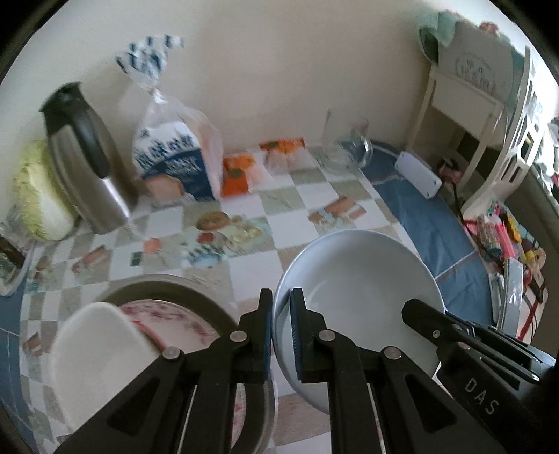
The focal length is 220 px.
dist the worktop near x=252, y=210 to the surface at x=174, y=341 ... 8.8 in.
